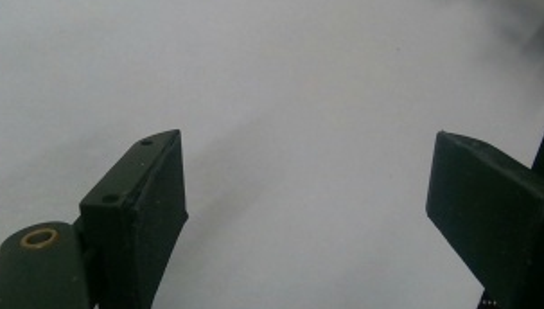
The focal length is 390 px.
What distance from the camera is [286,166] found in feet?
0.570

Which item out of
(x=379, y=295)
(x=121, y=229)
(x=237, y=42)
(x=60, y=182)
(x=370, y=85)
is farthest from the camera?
(x=370, y=85)

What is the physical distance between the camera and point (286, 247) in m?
0.156

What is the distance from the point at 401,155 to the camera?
0.677ft

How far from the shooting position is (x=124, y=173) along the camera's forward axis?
0.079m

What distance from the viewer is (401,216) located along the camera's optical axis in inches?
7.38

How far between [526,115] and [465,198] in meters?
0.233

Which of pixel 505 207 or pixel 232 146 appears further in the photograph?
pixel 232 146

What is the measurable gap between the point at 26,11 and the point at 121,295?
5.44 inches

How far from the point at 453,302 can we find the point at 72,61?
0.194m

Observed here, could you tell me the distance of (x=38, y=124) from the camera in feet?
0.451

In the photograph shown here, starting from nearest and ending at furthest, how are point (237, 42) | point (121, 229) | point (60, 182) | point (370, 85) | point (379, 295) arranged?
1. point (121, 229)
2. point (60, 182)
3. point (379, 295)
4. point (237, 42)
5. point (370, 85)

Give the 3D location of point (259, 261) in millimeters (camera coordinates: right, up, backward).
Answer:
(-5, -41, -149)

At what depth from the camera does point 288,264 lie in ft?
0.502

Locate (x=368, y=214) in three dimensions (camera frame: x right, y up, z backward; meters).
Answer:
(0.045, -0.028, -0.180)

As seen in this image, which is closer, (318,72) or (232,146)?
(232,146)

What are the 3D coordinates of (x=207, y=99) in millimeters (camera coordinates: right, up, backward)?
(-29, 24, -172)

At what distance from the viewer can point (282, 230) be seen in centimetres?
15.9

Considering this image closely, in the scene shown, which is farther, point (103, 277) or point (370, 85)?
point (370, 85)

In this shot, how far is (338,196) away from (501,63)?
8.19 inches

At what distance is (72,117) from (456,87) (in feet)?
0.753

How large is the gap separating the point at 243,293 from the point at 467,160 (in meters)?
0.090

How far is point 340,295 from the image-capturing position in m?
0.156
